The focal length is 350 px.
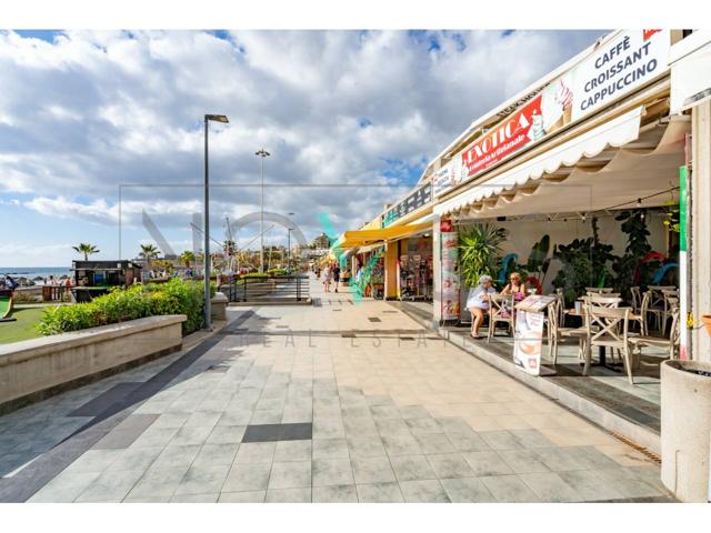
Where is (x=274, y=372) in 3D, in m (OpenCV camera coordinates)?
(-1.25, 1.65, 5.47)

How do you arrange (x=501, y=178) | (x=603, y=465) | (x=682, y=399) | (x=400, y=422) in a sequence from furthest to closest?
(x=501, y=178) → (x=400, y=422) → (x=603, y=465) → (x=682, y=399)

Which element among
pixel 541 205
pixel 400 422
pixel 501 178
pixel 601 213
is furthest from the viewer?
pixel 601 213

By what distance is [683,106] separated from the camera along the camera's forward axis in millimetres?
2619

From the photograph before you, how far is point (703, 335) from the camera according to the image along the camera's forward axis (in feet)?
9.05

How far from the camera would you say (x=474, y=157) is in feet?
23.5

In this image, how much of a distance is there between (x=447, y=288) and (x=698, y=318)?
18.7 feet

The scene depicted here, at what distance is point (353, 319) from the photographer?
1089 cm

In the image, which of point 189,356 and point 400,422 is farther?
point 189,356

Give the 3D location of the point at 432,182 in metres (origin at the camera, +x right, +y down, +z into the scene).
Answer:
(2.07, -2.25, 9.45)

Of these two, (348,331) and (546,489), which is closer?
(546,489)

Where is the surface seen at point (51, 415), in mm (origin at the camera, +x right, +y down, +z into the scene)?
(-3428, 1686, 3967)

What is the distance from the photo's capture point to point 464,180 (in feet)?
24.9

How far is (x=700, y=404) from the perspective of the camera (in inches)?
89.8

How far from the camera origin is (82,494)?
256 cm

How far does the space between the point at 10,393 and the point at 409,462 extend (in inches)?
179

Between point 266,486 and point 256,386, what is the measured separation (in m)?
2.33

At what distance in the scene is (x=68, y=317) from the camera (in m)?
5.29

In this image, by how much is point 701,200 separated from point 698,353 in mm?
1217

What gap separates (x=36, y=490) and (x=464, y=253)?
25.5 ft

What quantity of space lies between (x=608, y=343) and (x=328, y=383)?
3695 mm

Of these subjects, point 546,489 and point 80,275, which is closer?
point 546,489

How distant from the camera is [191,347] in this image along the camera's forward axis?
7.20m
